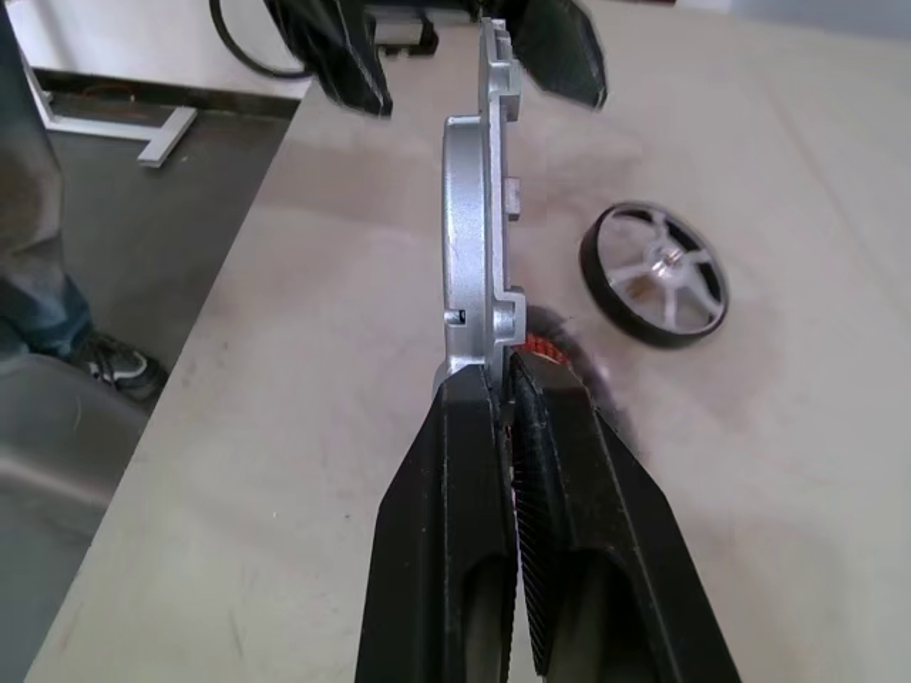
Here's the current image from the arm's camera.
Prompt: open gripper how much for the spoked rotor?
Response: 8.3 centimeters

Prompt: Estimate the distance between the camera and the lid.
Response: 10.5 centimeters

Prompt: how far away is the spoked rotor from the camera in this shot
Response: 29.5 centimeters

